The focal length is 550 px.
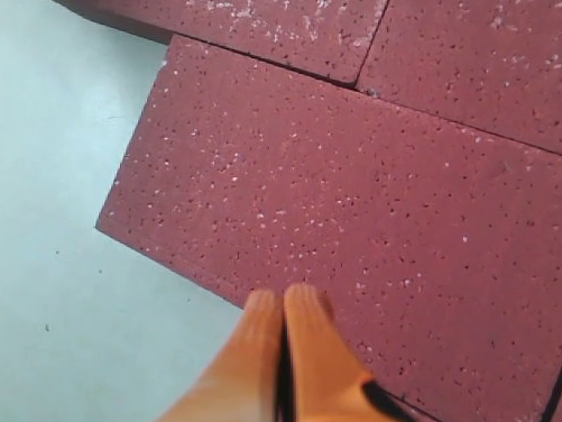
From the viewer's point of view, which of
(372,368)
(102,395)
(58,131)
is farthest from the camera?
(58,131)

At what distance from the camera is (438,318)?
240mm

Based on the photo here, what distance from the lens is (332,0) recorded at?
0.277 metres

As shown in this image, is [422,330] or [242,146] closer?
[422,330]

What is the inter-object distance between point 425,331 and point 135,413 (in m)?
0.201

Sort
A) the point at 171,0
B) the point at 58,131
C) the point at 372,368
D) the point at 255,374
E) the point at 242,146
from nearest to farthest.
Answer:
the point at 255,374 → the point at 372,368 → the point at 242,146 → the point at 171,0 → the point at 58,131

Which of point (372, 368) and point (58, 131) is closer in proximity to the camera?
point (372, 368)

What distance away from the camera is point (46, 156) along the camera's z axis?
0.403m

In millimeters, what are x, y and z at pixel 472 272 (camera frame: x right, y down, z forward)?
(81, 26, 236)

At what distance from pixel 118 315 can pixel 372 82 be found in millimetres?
222

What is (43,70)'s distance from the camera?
1.354 feet

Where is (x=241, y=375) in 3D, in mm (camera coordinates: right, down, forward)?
(-6, 24, 83)

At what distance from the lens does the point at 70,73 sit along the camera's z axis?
0.401 metres

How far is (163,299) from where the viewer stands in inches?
13.85

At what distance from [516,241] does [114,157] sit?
26.2 centimetres

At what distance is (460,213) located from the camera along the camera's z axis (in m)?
0.241

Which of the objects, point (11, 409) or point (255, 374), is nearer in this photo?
point (255, 374)

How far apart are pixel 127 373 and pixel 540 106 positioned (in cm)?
28.2

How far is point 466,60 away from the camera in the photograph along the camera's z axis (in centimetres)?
24.7

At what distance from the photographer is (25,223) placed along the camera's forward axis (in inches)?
15.94

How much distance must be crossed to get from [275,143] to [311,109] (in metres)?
0.025

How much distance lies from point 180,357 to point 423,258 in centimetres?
17.2

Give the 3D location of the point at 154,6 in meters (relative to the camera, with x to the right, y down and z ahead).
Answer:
(-0.075, -0.121, 0.323)
